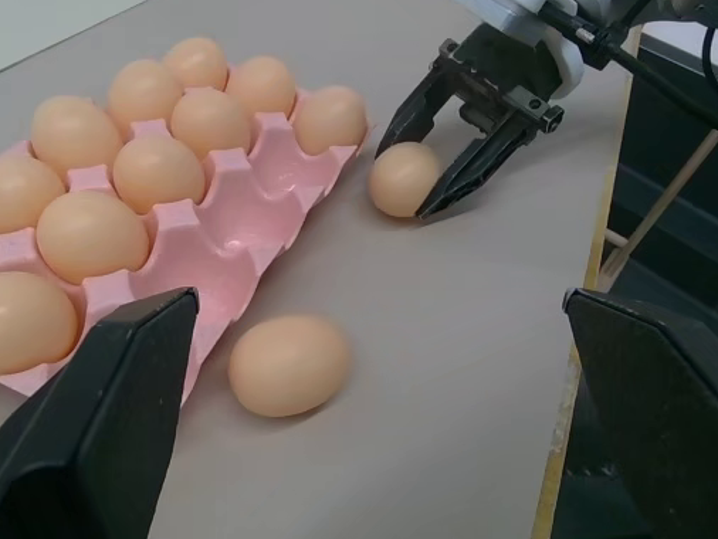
stray egg (x, y) = [290, 363]
the spot at pixel [412, 159] distance from viewpoint = 0.290 m.
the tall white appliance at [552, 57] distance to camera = No tall white appliance visible.
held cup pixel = Not in this picture.
